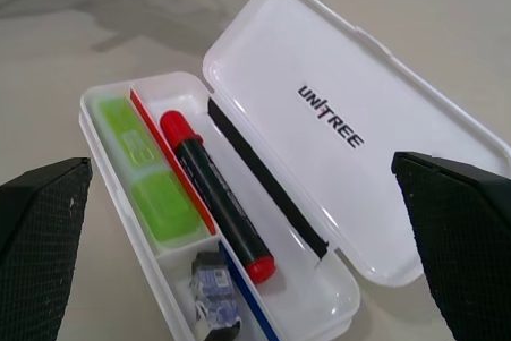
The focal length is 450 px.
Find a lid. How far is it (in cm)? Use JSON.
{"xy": [318, 96], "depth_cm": 26.2}
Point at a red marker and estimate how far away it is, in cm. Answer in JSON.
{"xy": [253, 253], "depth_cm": 22.7}
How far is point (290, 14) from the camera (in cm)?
28.5
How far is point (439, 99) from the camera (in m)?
0.209
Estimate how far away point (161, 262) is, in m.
0.223
